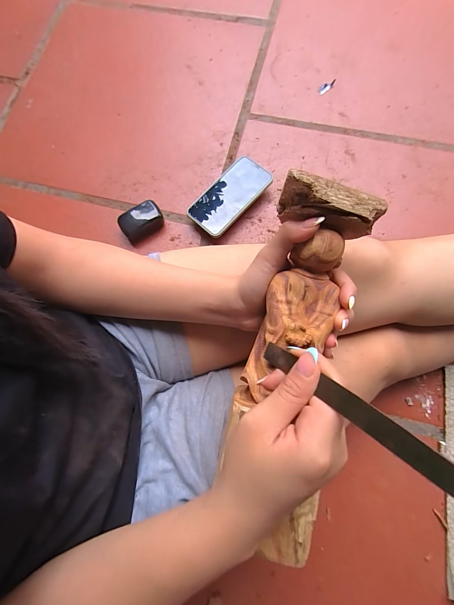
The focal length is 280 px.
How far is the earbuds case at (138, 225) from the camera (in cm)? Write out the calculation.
Opposite edges: (122, 232), (160, 210)
True size ≈ 8.0 cm
Size in pixels = √((160 − 122)² + (232 − 210)²) = 44 px
Distance = focal length × true size ÷ size in pixels = 280 × 8.0 ÷ 44 = 50.9 cm
